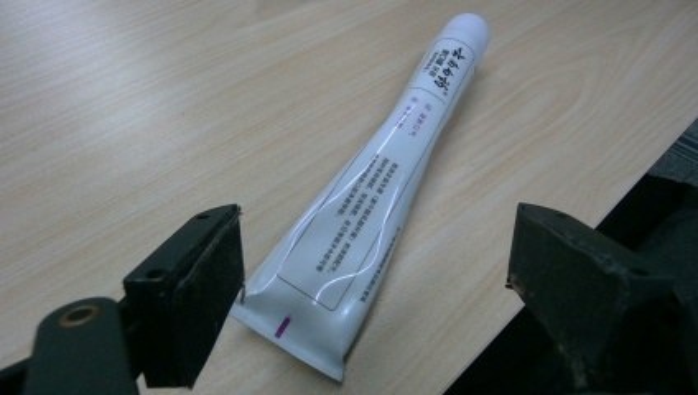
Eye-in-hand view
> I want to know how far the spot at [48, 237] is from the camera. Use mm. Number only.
153
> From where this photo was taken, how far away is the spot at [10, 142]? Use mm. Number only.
185
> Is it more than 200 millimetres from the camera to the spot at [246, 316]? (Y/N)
N.
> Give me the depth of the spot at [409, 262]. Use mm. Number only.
148
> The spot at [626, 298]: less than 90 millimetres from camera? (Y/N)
Y.
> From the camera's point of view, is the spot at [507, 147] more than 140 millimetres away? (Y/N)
Y.
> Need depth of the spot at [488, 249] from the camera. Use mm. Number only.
151
